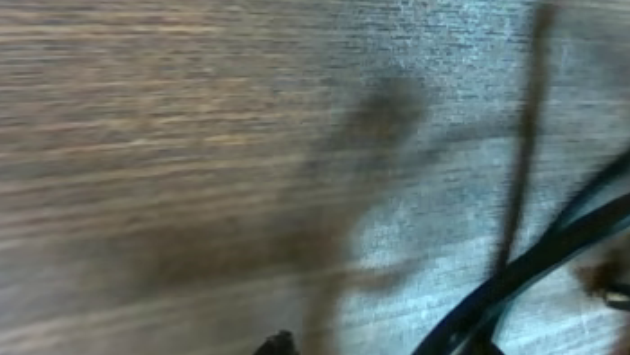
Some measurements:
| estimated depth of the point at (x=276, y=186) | 4 inches |
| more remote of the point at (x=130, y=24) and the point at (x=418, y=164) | the point at (x=418, y=164) |
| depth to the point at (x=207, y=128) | 4 inches |
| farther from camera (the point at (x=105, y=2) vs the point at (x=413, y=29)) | the point at (x=413, y=29) |
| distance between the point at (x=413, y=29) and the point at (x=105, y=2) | 2 inches |
